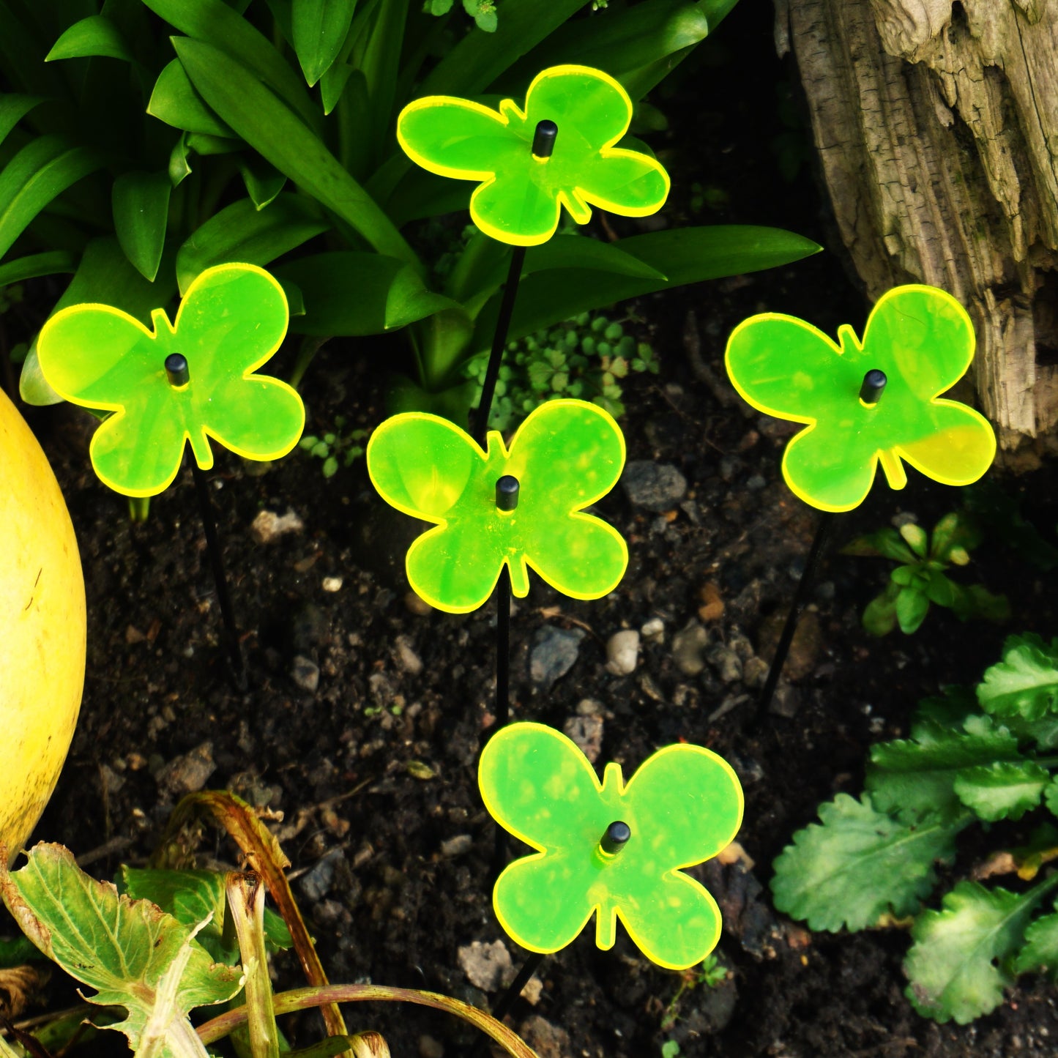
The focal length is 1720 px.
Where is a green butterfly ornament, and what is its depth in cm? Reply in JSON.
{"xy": [867, 395], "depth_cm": 45.6}
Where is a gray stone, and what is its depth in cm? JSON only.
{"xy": [653, 485], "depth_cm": 62.8}
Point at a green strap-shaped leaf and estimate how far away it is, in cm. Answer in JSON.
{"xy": [287, 144], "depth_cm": 55.0}
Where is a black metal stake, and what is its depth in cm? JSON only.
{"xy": [213, 539], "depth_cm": 52.8}
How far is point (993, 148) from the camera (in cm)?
55.1
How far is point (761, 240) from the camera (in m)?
0.56
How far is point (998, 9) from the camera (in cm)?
52.9
